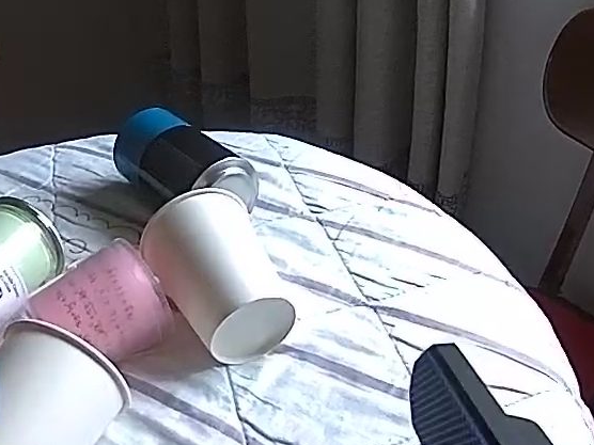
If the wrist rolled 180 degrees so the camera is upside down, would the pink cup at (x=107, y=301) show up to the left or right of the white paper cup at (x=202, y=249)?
Right.
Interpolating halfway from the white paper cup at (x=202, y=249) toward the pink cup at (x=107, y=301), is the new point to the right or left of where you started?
Left.
